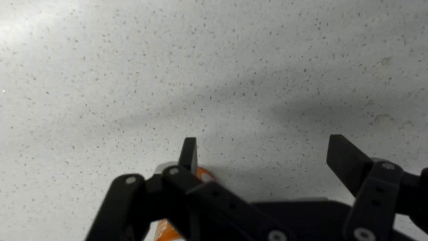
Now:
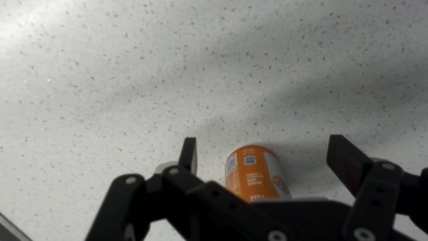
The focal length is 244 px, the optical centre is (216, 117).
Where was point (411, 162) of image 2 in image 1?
[332, 191]
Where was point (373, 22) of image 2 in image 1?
[294, 69]
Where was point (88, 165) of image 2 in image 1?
[32, 177]
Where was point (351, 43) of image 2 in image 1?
[277, 84]
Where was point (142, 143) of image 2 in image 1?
[90, 158]
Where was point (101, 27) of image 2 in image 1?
[61, 49]
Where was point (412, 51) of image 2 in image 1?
[325, 95]
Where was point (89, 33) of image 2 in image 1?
[49, 53]
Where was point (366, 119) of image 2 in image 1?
[292, 150]
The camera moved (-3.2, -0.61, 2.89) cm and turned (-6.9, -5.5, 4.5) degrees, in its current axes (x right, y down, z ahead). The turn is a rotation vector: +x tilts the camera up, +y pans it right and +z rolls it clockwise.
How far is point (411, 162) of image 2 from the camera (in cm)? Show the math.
In image 1: (332, 191)
Lens distortion: small
With the camera's turn undone = (332, 191) rotated by (6.9, 5.5, -4.5) degrees = (363, 153)
Disparity in x = 363 − 411 = -48 px
Pixels from centre = 363 − 216 = 147 px
Depth = (focal length × move right − pixels from centre × move ahead) / disparity = (244 × (-3.2) − 147 × 2.89) / (-48) = (-780.8 − 424.83) / (-48) = -1205.63 / (-48) = 25.1 cm
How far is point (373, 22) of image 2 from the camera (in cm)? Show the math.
In image 1: (294, 69)
Lens distortion: small
With the camera's turn undone = (294, 69) rotated by (6.9, 5.5, -4.5) degrees = (318, 28)
Disparity in x = 318 − 373 = -55 px
Pixels from centre = 318 − 216 = 102 px
Depth = (focal length × move right − pixels from centre × move ahead) / disparity = (244 × (-3.2) − 102 × 2.89) / (-55) = (-780.8 − 294.78) / (-55) = -1075.58 / (-55) = 19.6 cm
